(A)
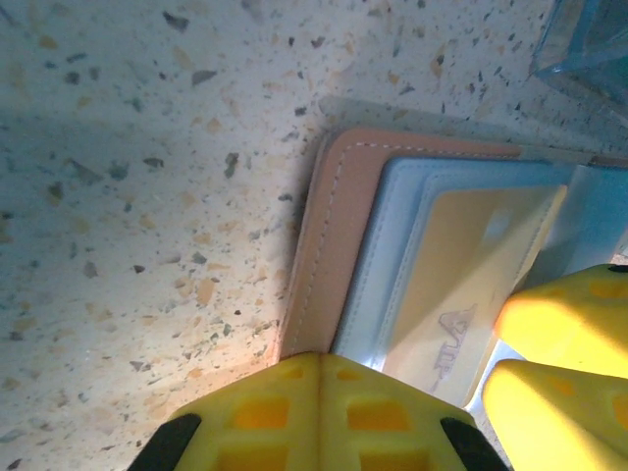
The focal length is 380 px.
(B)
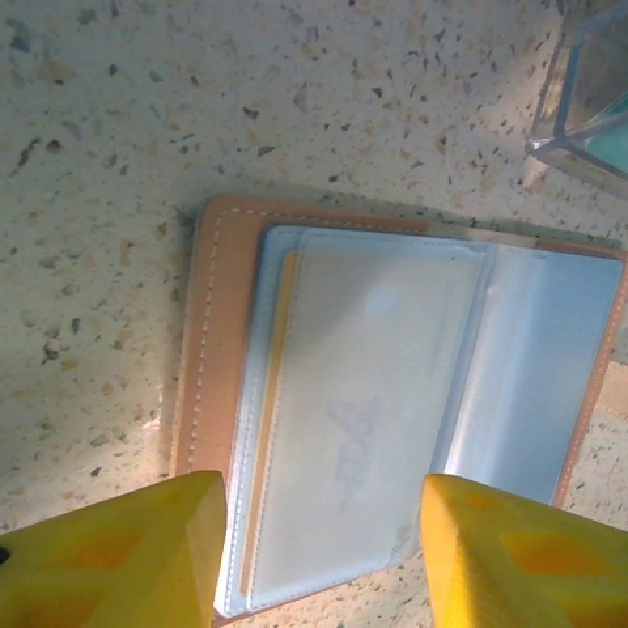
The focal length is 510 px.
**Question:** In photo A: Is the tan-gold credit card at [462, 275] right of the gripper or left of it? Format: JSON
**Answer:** {"answer": "right"}

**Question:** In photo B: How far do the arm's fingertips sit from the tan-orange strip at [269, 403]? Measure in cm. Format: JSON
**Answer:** {"answer_cm": 2.9}

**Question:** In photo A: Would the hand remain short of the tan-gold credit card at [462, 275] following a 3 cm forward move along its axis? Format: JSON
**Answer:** {"answer": false}

